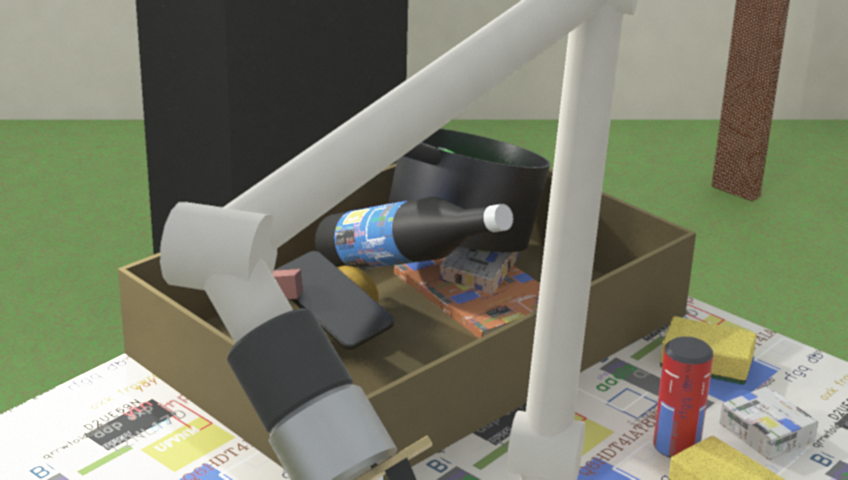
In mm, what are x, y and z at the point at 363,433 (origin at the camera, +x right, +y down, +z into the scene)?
(-40, 127, 958)

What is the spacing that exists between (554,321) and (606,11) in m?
0.286

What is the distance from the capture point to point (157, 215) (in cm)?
313.8

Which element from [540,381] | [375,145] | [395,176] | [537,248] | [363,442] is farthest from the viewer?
[537,248]

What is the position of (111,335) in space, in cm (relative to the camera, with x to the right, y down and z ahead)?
(-73.5, 22.5, 342.6)

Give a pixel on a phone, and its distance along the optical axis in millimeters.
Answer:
(338, 302), 1758 millimeters

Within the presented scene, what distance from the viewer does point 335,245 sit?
6.005 feet

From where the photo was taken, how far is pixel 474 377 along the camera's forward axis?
162.4cm

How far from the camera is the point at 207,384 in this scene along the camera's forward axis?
1658 millimetres

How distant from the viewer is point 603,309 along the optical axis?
1.761m

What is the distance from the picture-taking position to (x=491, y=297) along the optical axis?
1.899 metres

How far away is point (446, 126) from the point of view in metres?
4.549

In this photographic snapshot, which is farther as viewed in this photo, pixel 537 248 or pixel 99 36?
pixel 99 36

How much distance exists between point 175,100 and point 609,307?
143.6 centimetres

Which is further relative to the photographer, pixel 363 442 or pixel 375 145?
pixel 375 145

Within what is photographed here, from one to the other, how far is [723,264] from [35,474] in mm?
2546

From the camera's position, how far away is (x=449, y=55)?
116.2 centimetres

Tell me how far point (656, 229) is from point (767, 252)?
2077mm

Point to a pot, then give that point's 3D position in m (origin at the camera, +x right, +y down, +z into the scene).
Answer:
(476, 182), at (0.066, -0.072, 1.830)
